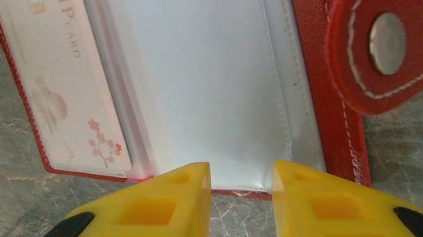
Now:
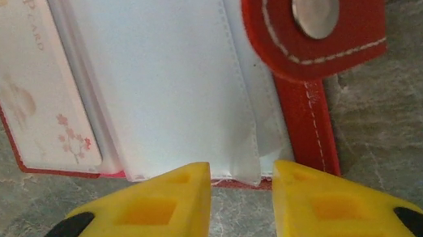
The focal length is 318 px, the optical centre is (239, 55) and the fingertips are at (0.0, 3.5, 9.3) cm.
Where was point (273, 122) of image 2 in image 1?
[309, 139]
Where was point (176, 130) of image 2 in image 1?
[210, 141]
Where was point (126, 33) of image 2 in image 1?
[165, 46]
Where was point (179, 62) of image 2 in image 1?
[218, 76]
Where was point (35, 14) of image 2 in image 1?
[73, 22]
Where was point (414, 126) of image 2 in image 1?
out of view
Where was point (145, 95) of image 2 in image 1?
[181, 105]
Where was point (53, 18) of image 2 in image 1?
[92, 27]
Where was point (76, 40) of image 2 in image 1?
[114, 49]
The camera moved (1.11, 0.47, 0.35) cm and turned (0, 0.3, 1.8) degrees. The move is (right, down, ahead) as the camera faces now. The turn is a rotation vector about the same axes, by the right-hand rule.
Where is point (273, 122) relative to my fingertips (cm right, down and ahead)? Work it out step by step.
Match in image 1: (309, 139)
Lens distortion: small
Corrected for the turn = (309, 139) rotated by (0, -0.3, -1.8) degrees = (310, 137)
Shift in x = 310 - 273 = 37 px
Pixels from centre = 310 - 239 = 71 px
Depth = (focal length · move right - pixels from centre · move ahead) / shift = (318 · 1.11 - 71 · 0.35) / 37 = (352.98 - 24.85) / 37 = 328.13 / 37 = 8.9 cm
Right of the camera = (x - centre x) · depth / focal length = (273 - 239) · 8.9 / 318 = 1.0 cm
Down from the camera = (y - centre y) · depth / focal length = (122 - 55) · 8.9 / 318 = 1.9 cm
From the fingertips = (right, down, depth) - fingertips = (1.0, 1.9, 8.9) - (0.0, 3.5, 9.3) = (1.0, -1.6, -0.4) cm
If I closed now, would that point be between the fingertips? maybe
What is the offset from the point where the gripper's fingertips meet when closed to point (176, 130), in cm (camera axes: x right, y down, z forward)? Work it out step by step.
Match in image 1: (210, 141)
Lens distortion: small
Corrected for the turn = (210, 141) rotated by (0, -0.3, -1.8) degrees = (211, 142)
Shift in x = 211 - 176 = 35 px
Pixels from centre = 211 - 239 = -28 px
Depth = (focal length · move right - pixels from centre · move ahead) / shift = (318 · 1.11 - (-28) · 0.35) / 35 = (352.98 - (-9.8)) / 35 = 362.78 / 35 = 10.4 cm
Right of the camera = (x - centre x) · depth / focal length = (176 - 239) · 10.4 / 318 = -2.1 cm
Down from the camera = (y - centre y) · depth / focal length = (130 - 55) · 10.4 / 318 = 2.5 cm
From the fingertips = (right, down, depth) - fingertips = (-2.1, 2.5, 10.4) - (0.0, 3.5, 9.3) = (-2.1, -1.0, 1.1) cm
If I closed now, would that point be between the fingertips? maybe
